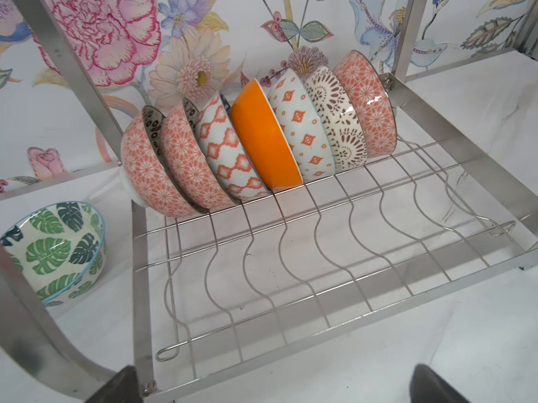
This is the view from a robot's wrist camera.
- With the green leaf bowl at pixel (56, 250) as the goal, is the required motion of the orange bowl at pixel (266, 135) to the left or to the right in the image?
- left
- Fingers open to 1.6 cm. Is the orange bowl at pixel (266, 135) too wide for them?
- yes
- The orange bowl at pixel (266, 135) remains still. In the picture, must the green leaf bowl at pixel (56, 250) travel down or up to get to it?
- up
